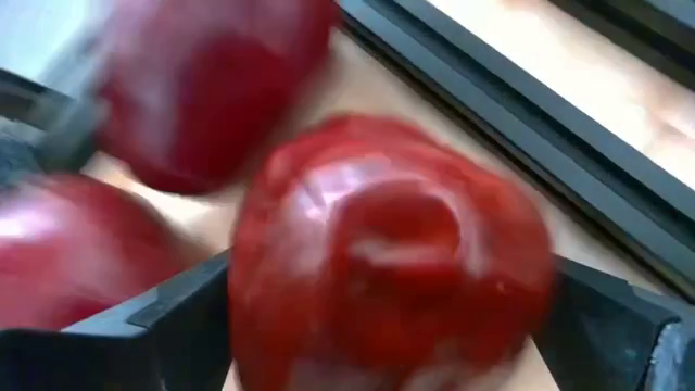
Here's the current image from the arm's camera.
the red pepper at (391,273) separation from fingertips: 48 millimeters
